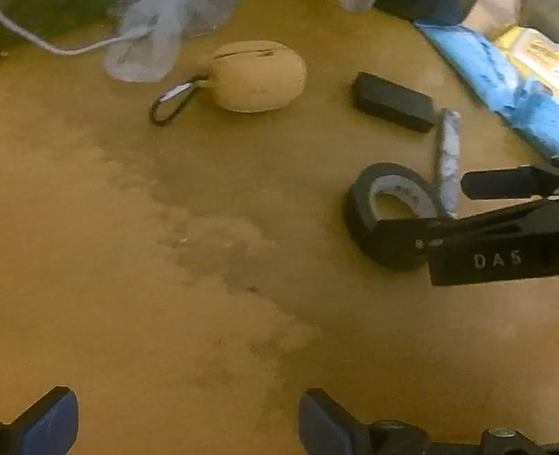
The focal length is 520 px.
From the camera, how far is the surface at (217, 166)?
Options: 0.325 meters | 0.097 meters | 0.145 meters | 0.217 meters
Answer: 0.325 meters
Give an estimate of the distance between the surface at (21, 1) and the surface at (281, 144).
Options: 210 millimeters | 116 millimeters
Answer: 210 millimeters
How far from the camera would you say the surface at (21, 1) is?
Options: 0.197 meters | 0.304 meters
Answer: 0.304 meters
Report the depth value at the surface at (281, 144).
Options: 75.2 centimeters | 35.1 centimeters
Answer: 35.1 centimeters
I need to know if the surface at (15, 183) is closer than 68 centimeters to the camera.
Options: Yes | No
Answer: Yes
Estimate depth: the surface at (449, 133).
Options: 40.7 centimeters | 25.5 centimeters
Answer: 40.7 centimeters
